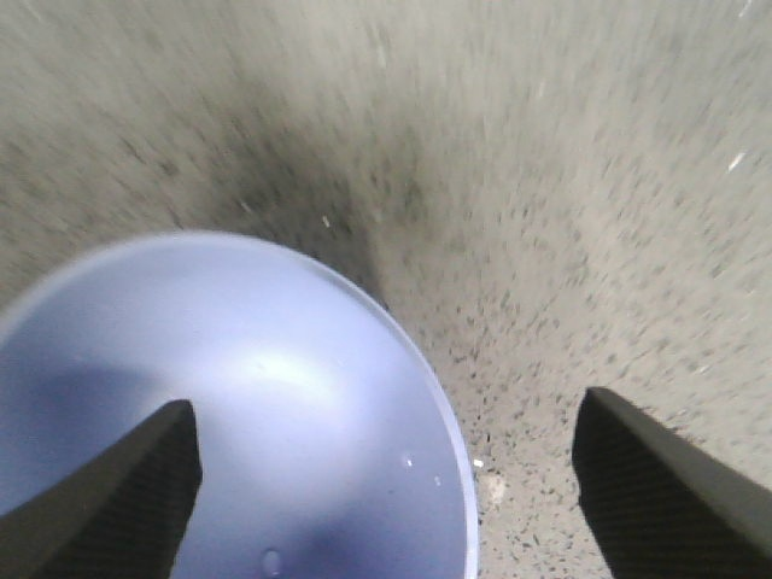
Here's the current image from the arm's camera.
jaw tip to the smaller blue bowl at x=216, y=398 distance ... 12.2 cm
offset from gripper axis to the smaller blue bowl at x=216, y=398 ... left by 6.4 cm; down by 4.8 cm
